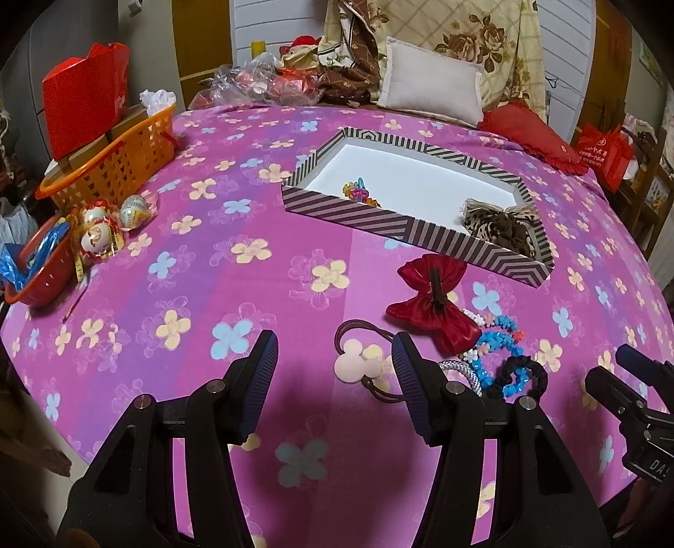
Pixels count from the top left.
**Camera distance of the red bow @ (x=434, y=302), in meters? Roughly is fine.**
0.20 m

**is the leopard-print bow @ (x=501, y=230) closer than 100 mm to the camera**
nope

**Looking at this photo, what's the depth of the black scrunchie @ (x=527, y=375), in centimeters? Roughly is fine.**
17 cm

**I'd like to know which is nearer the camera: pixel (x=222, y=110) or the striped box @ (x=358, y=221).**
the striped box @ (x=358, y=221)

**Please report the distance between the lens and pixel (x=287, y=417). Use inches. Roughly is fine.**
6 in

